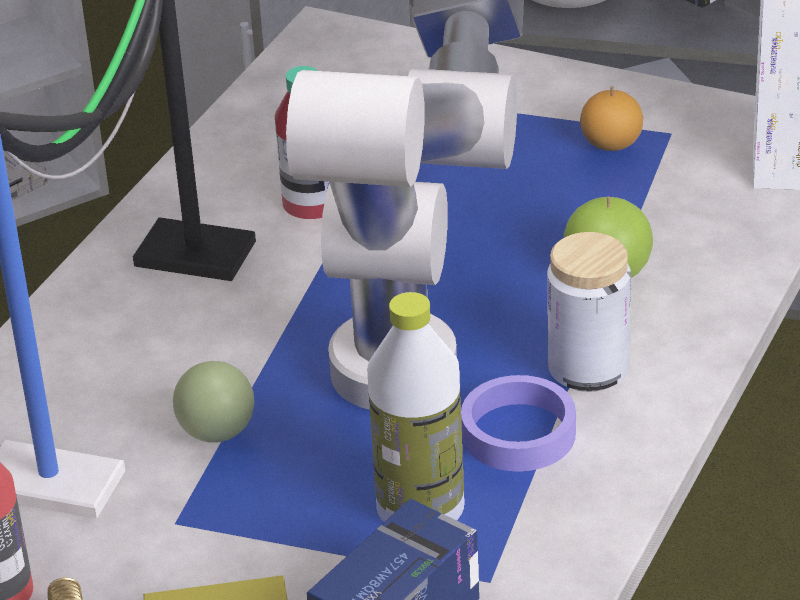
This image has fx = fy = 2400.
At what distance from the camera does the bottle seen at (415,414) appear? No need to be exact. Use a full sentence. -> Looking through the camera, the bottle seen at (415,414) is about 6 ft away.
would the ball be more than 0.4 ft across -> No
Is the bottle seen at (415,414)'s width under 0.17 ft? -> No
